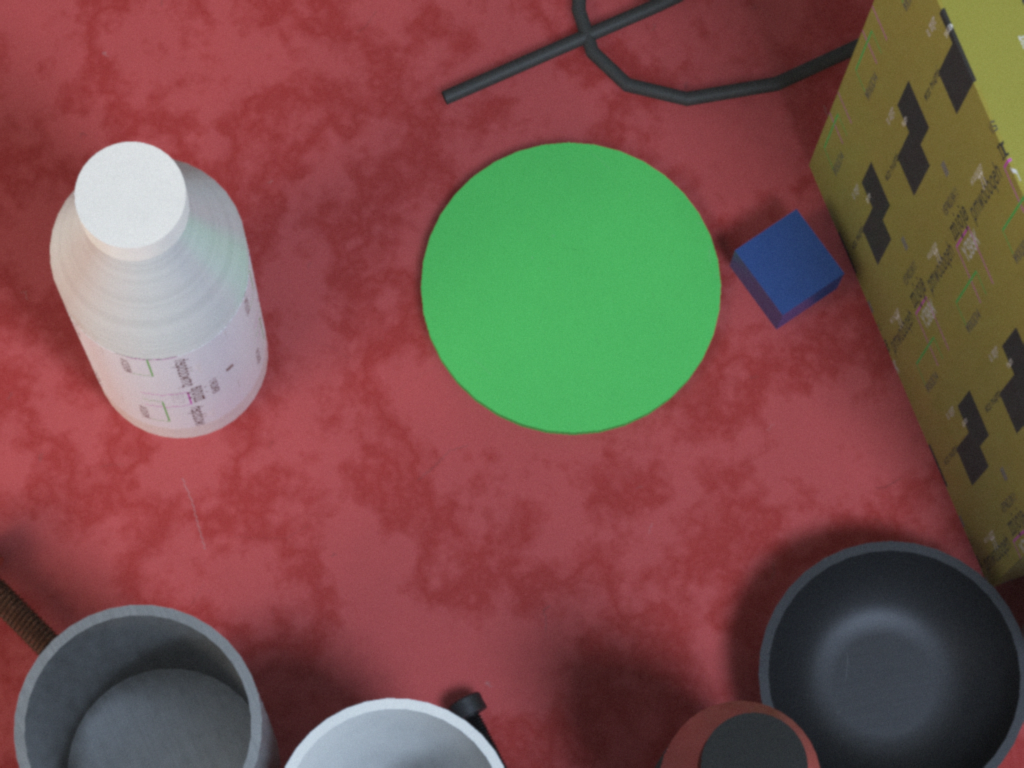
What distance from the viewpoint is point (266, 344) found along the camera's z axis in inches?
39.99

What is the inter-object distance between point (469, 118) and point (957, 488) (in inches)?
7.98

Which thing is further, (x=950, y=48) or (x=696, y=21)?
(x=696, y=21)

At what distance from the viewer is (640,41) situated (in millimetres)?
1051

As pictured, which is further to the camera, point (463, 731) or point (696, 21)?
point (696, 21)

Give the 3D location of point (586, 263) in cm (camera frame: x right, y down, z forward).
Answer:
(2.4, -4.0, 102.9)

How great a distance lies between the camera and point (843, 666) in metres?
1.000

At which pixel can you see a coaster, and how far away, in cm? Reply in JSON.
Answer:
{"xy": [570, 288], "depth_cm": 102.7}

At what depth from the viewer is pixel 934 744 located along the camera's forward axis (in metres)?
0.994

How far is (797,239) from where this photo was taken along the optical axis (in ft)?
3.336

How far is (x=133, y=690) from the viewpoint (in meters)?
0.993

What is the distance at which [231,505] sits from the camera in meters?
1.011

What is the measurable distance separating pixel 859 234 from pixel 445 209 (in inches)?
5.36

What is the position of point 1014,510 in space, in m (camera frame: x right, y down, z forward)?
(0.151, 0.038, 0.943)

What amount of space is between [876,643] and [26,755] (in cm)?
28.2

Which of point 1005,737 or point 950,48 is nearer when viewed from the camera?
point 950,48

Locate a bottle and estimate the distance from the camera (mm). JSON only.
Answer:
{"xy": [161, 291], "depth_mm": 875}

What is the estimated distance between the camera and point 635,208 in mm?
1033

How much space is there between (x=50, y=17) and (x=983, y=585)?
0.361 metres
